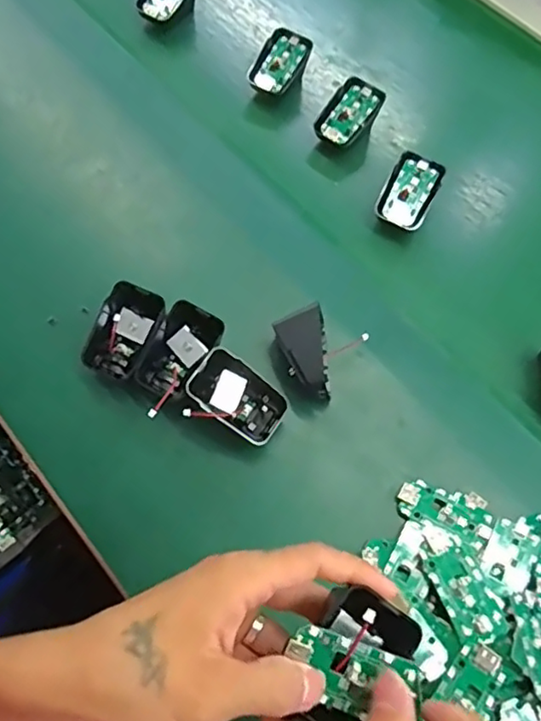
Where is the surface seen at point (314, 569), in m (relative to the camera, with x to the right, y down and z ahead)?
(0.020, 0.096, 0.277)

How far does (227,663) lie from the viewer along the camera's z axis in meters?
0.25

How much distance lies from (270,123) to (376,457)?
36.7cm

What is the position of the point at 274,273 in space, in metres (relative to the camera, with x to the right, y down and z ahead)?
(0.004, -0.075, 0.514)

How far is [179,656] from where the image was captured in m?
0.25

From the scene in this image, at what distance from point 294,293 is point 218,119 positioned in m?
0.23

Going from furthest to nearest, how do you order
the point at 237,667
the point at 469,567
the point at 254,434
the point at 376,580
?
the point at 254,434, the point at 469,567, the point at 376,580, the point at 237,667

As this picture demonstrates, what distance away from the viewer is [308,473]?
44.6 centimetres

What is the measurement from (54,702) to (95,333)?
0.26 meters

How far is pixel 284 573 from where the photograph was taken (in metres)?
0.27

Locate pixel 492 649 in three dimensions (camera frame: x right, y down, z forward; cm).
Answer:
(13.7, 17.8, 37.1)

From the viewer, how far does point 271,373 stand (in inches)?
18.52

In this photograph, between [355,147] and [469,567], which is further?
[355,147]

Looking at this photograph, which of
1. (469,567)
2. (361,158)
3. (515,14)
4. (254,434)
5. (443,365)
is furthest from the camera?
(515,14)

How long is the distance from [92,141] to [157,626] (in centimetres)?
45.1

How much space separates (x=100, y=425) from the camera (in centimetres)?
44.7

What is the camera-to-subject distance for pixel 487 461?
44.3 centimetres

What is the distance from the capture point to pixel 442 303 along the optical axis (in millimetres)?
514

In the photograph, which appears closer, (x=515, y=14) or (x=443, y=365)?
(x=443, y=365)

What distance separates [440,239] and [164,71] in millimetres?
339

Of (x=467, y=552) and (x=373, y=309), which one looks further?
(x=373, y=309)

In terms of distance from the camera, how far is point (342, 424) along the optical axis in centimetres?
45.9

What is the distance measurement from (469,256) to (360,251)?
98 millimetres
